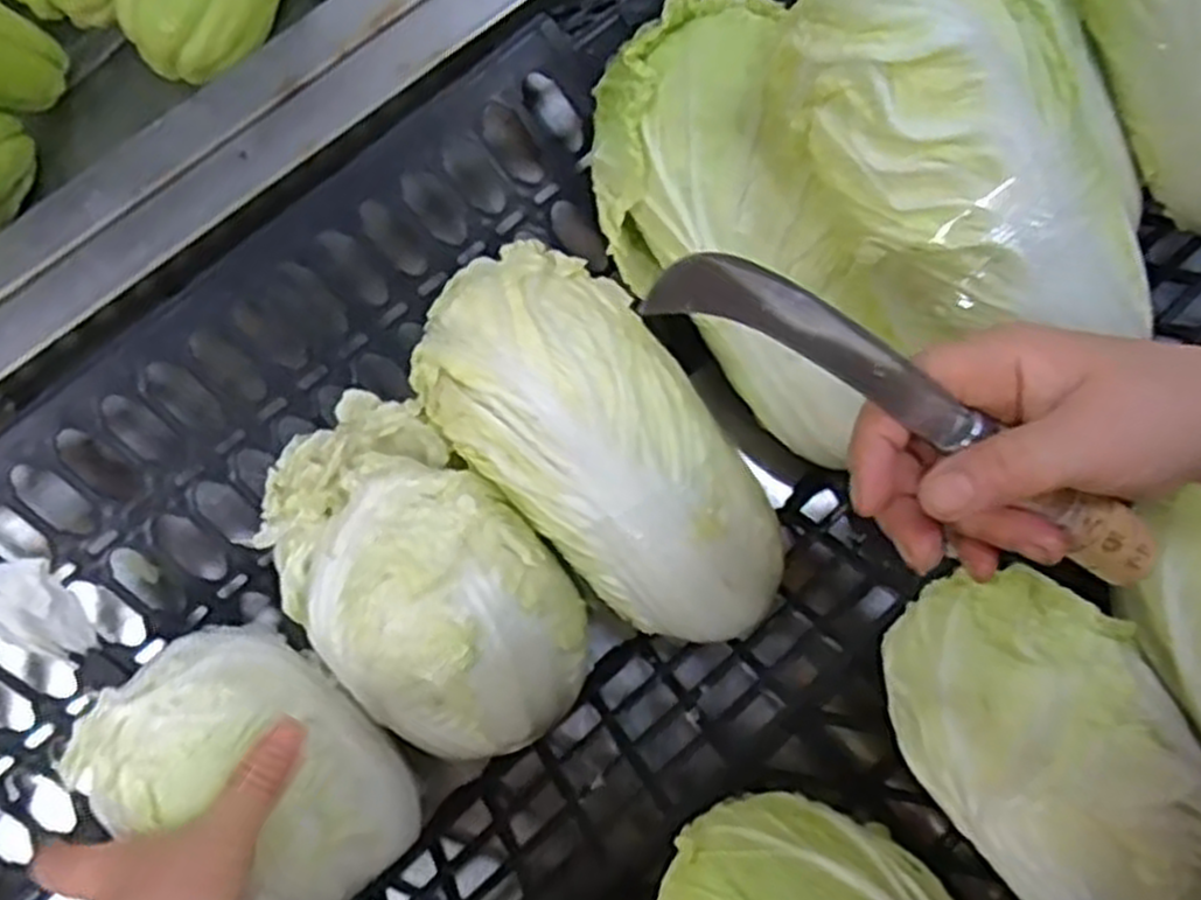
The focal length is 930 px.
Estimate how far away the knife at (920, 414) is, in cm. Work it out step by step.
Edges: (668, 269), (1156, 552)
True size parallel to the image plane: about 17.4 cm
Size in pixels = sqrt((1156 - 668)^2 + (552 - 269)^2) = 564 px
Distance from the camera = focal length * true size / size in pixels = 930 * 17.4 / 564 = 28.7 cm
